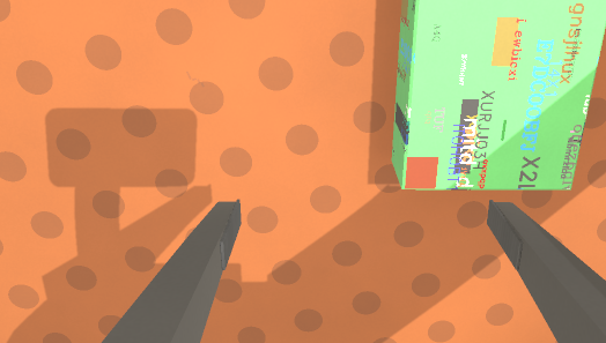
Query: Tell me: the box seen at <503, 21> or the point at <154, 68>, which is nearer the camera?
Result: box seen at <503, 21>
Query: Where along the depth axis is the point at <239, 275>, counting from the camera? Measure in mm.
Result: 206
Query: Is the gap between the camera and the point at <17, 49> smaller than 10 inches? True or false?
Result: True.
